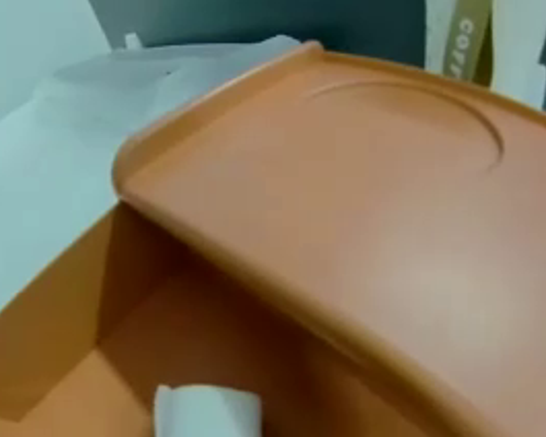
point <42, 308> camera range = 4 inches
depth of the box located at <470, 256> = 3 inches
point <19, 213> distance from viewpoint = 10 inches
